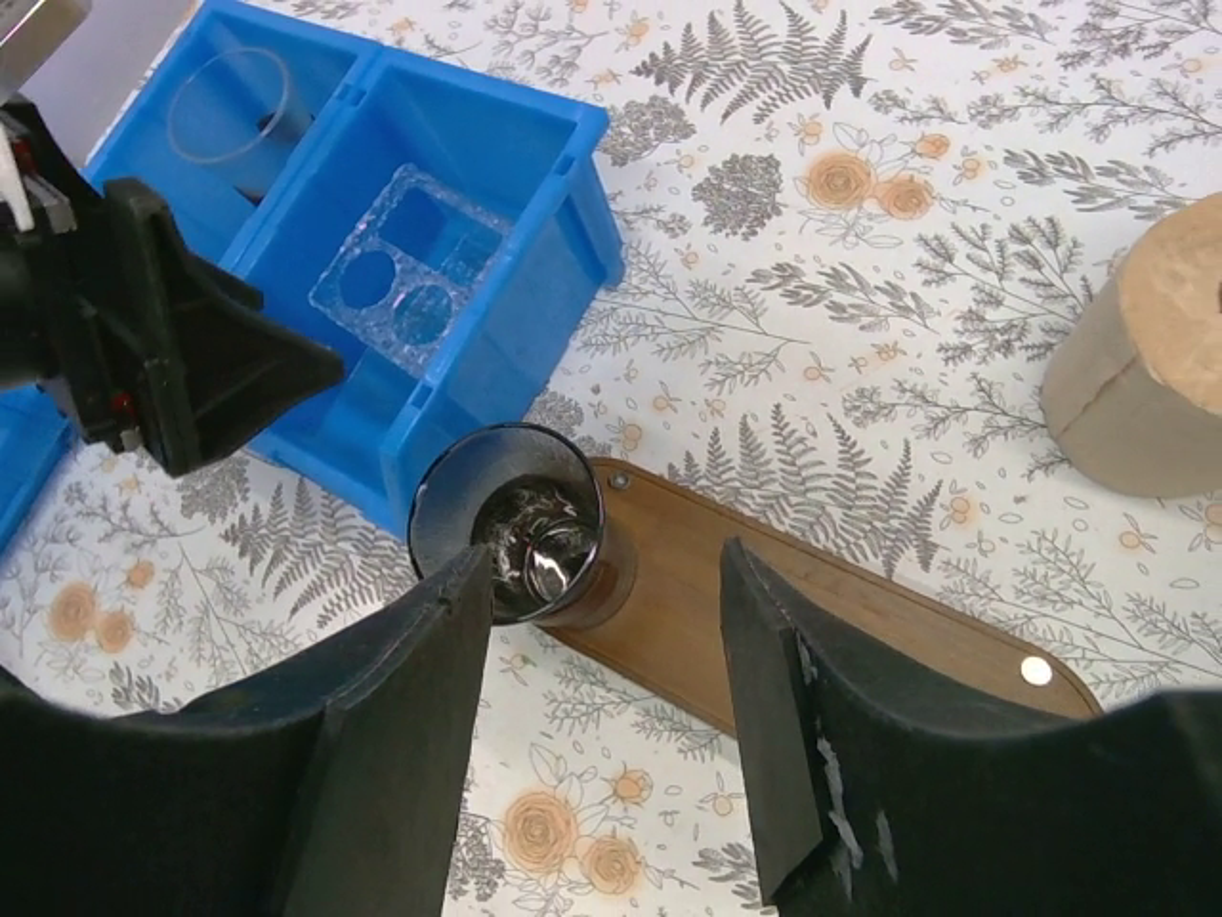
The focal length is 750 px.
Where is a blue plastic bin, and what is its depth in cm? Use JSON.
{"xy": [510, 148], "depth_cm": 43.3}
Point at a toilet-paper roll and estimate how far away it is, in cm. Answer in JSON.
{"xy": [1131, 400], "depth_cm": 30.6}
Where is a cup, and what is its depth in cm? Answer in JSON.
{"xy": [510, 488], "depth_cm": 34.9}
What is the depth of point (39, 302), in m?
0.23
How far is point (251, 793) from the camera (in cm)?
5.2
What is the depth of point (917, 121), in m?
0.46
